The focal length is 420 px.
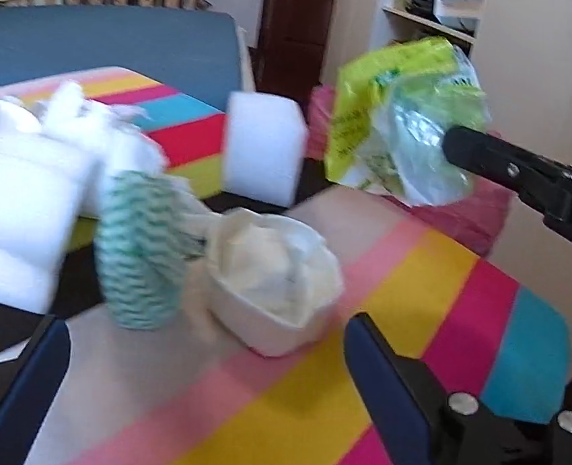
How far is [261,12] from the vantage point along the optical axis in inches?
144.08

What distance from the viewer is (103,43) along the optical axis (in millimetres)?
1118

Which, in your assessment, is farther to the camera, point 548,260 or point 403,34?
point 403,34

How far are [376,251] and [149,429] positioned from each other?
0.627ft

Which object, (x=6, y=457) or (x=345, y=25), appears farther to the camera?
(x=345, y=25)

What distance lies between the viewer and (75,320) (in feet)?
0.582

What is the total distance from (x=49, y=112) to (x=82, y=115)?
23 millimetres

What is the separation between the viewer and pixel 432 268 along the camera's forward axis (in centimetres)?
28.3

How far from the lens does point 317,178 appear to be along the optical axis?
0.351 m

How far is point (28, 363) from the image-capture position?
0.078 m

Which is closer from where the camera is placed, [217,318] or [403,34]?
[217,318]

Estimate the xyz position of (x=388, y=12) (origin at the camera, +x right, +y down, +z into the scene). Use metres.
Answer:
(0.584, -1.130, 1.920)

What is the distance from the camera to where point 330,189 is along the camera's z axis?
1.118 feet

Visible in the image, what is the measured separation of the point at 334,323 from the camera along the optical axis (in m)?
0.220

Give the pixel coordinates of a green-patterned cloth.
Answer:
(142, 262)

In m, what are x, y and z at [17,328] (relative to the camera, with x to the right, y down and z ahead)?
(-0.124, 0.048, 0.162)

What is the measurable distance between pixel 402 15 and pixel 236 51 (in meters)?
0.909

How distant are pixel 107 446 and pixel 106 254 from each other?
7.9 cm
